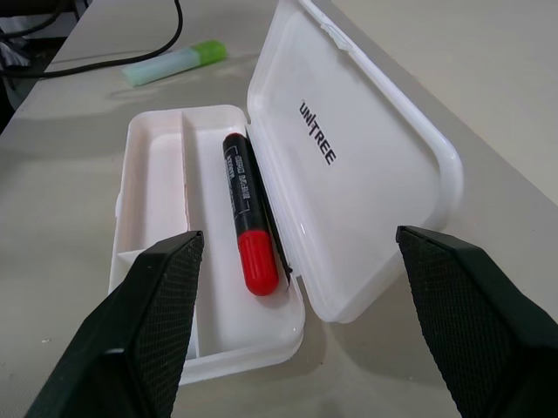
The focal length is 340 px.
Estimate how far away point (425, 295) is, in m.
0.086
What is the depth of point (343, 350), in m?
0.147
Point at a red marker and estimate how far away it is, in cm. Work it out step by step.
Pixel: (246, 212)
Opposite edges: (234, 217), (266, 212)
Size in pixels = √((266 − 234)² + (217 − 212)²) = 32 px
True size ≈ 1.7 cm
Depth = focal length × true size / size in pixels = 340 × 1.7 / 32 = 18.1 cm
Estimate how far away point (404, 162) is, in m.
0.110
